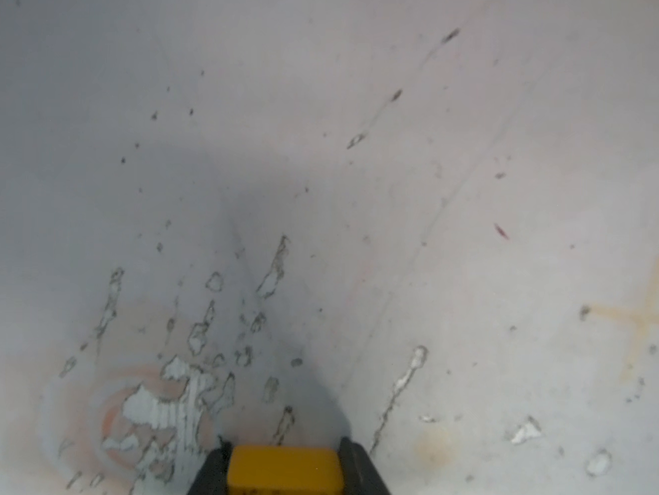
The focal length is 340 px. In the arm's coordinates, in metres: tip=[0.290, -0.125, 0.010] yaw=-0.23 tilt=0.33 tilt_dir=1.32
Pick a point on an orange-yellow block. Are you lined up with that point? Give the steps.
Orange-yellow block: at (285, 484)
Where the gripper would land: (284, 448)
Error right in the image ≈ 0.000 m
Error up in the image ≈ 0.004 m
Image right, in the arm's axes = (cos(yaw), sin(yaw)) = (cos(-0.23), sin(-0.23)) = (0.974, -0.228)
Image up, in the arm's axes = (-sin(yaw), cos(yaw)) = (0.228, 0.974)
Move = error right * image right + error up * image up = 0.000 * (0.974, -0.228) + 0.004 * (0.228, 0.974) = (0.001, 0.004) m
New position = tip + move = (0.290, -0.125) + (0.001, 0.004) = (0.291, -0.121) m
Distance to move = sqrt(0.001^2 + 0.004^2) = 0.004 m
Lined up (within 0.02 m)? 0.004 < 0.02, so yes
